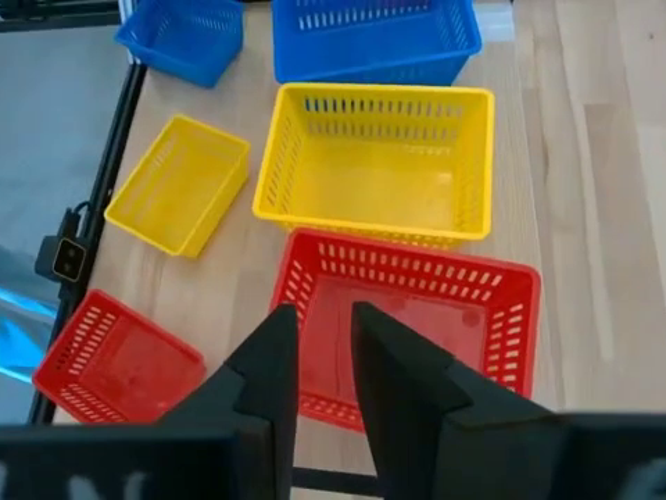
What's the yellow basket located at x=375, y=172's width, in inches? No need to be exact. 6in
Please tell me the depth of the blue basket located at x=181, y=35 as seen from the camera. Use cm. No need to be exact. 67cm
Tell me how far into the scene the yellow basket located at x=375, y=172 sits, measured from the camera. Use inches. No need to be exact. 14in
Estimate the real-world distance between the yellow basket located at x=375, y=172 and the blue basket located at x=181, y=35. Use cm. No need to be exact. 45cm
